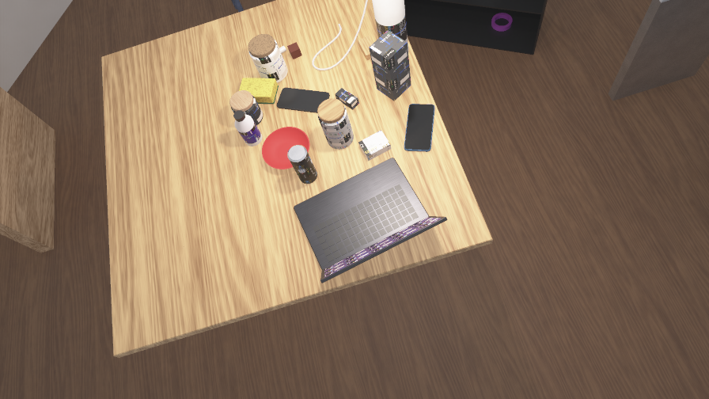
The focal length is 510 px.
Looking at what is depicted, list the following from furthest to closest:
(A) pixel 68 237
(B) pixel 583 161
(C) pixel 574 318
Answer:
(A) pixel 68 237
(B) pixel 583 161
(C) pixel 574 318

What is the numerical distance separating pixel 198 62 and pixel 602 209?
1.734 metres

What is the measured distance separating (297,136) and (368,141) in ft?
0.722

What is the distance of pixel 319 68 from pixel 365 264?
26.32 inches

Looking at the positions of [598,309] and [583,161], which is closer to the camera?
[598,309]

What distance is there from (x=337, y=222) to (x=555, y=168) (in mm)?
1352

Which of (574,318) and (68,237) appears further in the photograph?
(68,237)

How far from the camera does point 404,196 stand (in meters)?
1.365

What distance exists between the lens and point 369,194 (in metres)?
1.385

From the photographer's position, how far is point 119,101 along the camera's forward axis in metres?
1.692

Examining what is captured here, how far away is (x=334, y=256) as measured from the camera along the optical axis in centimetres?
132.5

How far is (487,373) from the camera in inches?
77.93

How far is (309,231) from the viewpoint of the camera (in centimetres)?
136.7

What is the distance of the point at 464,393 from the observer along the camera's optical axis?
196.1cm

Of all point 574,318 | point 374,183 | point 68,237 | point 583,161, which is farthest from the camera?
point 68,237

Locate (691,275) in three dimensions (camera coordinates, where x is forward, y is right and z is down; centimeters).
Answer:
(201.2, 133.3, 30.2)

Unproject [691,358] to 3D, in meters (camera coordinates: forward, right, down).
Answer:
(1.890, 1.255, 0.590)

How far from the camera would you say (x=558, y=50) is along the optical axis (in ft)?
8.420

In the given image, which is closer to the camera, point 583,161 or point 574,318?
point 574,318

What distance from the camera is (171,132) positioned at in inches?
63.07

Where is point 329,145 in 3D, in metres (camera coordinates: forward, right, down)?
(1.477, -0.072, -0.158)

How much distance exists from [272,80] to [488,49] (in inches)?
58.34

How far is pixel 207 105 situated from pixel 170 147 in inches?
7.03
